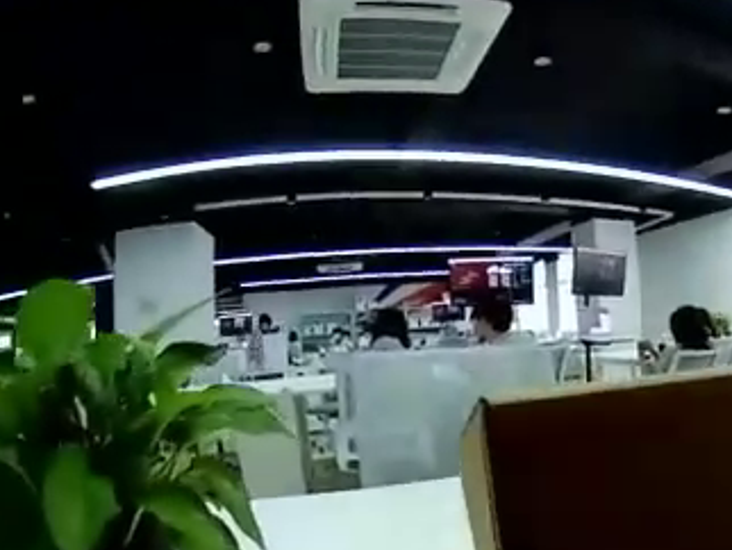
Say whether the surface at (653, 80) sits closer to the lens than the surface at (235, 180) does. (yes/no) Yes.
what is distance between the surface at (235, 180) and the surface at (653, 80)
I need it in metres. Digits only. 3.36
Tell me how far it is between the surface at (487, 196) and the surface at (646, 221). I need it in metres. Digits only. 2.00
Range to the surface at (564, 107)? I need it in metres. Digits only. 2.94
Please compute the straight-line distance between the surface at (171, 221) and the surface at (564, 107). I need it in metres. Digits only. 3.91
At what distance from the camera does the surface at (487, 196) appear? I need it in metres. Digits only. 4.52
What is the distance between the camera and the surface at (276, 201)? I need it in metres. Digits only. 4.61
